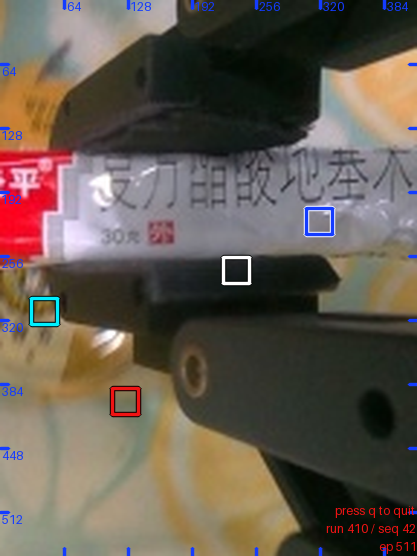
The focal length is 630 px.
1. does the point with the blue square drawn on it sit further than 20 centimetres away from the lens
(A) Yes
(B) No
(B)
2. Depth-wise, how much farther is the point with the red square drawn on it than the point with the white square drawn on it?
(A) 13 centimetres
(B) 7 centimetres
(B)
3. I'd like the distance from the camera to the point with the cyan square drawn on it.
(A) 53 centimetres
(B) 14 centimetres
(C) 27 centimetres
(B)
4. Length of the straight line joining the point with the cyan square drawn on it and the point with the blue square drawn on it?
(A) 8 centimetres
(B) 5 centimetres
(A)
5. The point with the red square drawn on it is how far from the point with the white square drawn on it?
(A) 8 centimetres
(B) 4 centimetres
(A)
